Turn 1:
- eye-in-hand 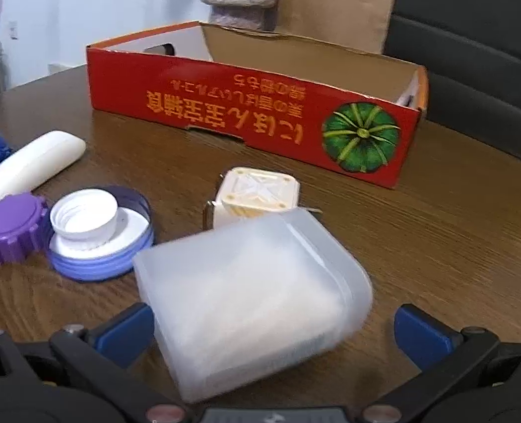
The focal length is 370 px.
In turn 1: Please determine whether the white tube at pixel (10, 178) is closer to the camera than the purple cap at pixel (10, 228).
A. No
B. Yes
A.
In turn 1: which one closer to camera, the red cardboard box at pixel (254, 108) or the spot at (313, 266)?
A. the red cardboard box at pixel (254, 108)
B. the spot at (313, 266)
B.
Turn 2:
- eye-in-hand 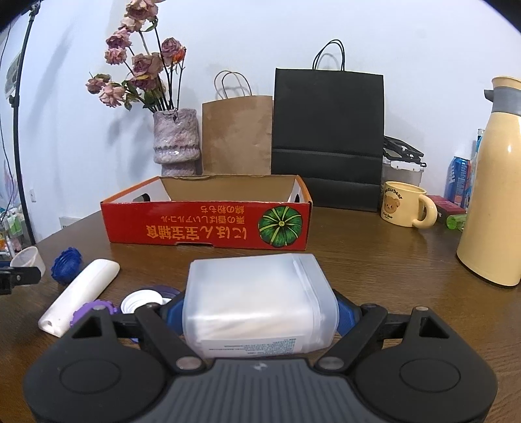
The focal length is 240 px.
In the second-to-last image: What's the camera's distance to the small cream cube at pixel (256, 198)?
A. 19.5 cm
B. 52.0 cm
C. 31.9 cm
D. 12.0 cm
A.
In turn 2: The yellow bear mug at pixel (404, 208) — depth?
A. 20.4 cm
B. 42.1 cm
B.
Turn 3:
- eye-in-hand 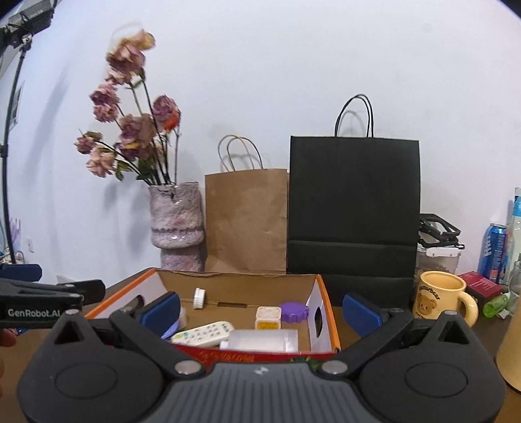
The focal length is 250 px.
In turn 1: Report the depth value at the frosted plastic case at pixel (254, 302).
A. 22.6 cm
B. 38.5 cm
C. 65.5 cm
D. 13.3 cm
D.
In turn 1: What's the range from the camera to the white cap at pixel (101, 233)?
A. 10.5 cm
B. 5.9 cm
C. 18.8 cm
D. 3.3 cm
C.
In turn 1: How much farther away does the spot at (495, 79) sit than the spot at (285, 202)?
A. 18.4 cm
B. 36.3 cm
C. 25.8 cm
A.
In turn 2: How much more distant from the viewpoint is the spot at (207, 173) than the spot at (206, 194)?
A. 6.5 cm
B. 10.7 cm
B.
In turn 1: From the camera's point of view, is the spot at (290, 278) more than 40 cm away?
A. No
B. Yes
A.
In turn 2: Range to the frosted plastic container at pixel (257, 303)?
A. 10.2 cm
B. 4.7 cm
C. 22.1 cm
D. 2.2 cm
A.
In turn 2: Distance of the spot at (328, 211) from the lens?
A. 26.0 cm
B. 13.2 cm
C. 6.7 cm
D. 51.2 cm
D.
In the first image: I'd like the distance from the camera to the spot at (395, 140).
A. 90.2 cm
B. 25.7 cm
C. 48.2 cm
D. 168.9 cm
B.
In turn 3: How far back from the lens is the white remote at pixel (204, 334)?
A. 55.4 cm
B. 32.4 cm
B.
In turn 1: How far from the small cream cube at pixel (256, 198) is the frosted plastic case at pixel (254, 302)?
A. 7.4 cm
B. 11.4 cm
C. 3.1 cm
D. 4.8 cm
A.
